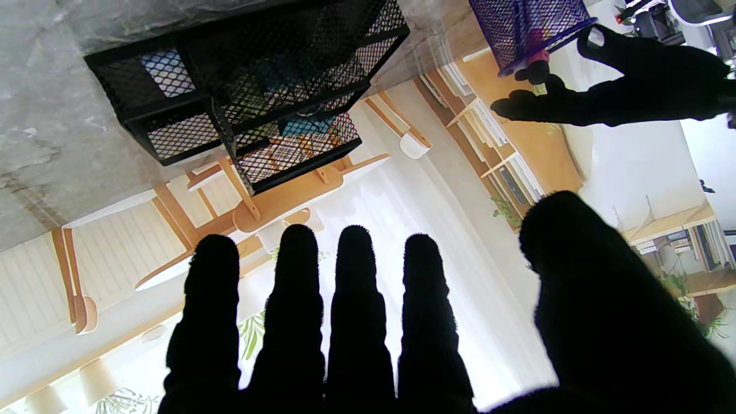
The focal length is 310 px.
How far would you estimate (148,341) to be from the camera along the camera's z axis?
0.421 m

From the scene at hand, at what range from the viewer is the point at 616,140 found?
0.724 m

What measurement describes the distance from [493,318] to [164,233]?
1.694 ft

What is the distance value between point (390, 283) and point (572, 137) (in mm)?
540

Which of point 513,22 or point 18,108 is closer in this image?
point 18,108

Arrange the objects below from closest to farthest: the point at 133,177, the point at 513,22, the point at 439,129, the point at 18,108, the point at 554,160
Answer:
the point at 18,108, the point at 513,22, the point at 133,177, the point at 439,129, the point at 554,160

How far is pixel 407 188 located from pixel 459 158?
12.0 centimetres

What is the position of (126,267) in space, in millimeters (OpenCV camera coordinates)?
(-325, 80, 433)

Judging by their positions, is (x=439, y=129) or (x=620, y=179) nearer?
(x=439, y=129)

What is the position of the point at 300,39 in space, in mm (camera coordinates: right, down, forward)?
(-42, -119, 219)

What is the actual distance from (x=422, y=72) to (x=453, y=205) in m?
0.251

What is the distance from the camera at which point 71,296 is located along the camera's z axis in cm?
41.2

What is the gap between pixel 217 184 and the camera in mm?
479

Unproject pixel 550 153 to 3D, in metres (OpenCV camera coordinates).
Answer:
(0.387, -0.113, 0.635)

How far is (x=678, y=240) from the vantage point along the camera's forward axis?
76.4cm

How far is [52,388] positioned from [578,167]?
3.139 feet

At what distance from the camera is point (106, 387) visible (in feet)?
1.314

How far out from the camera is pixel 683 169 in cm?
80.2

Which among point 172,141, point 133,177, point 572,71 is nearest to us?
point 172,141

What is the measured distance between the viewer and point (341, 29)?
228 millimetres

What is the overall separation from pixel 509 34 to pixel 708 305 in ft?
3.080

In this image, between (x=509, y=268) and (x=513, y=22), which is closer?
(x=513, y=22)

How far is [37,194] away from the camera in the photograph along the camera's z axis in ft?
0.961
